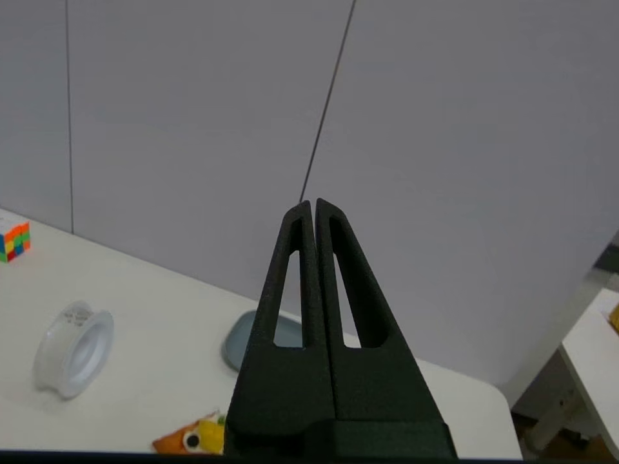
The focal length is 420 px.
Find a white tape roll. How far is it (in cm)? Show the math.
Pixel: (74, 347)
Opposite edges: (56, 390), (91, 310)
Size in the image = √((91 - 56)² + (390 - 310)²) = 87 px
Physical size ≈ 9.4 cm
Distance from the camera = focal length × physical size / size in the image = 420 × 9.4 / 87 = 45.4 cm
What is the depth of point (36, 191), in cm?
76.5
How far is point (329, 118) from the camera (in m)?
0.562
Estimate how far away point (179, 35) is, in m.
0.566
